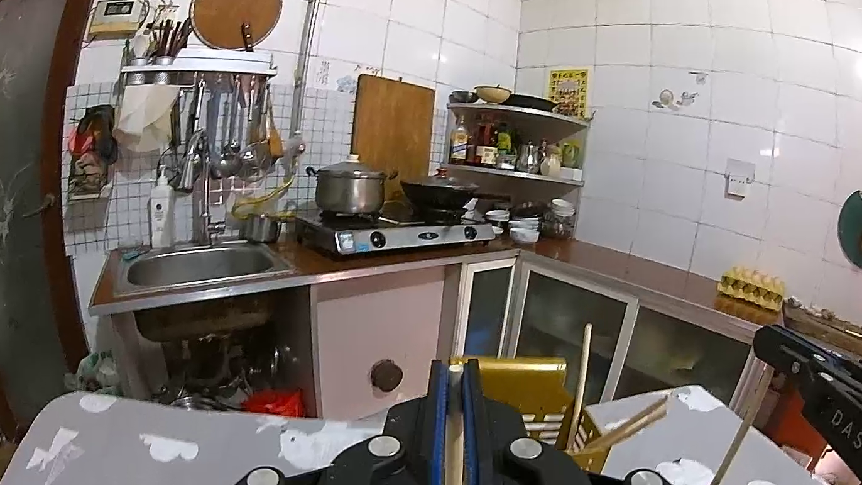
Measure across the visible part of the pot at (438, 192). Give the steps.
Actual span ≈ 29.0 cm
Edges: (403, 191), (477, 188)
Span in pixels = sqrt((477 - 403)^2 + (191 - 188)^2) = 74 px
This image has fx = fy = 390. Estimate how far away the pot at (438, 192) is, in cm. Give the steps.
Depth = focal length * actual span / span in pixels = 390 * 29.0 / 74 = 152.8 cm
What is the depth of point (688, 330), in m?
1.17
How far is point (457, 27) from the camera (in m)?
1.76
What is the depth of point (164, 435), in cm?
33.8
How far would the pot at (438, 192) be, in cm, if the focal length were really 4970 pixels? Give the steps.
Depth = focal length * actual span / span in pixels = 4970 * 29.0 / 74 = 1947.7 cm
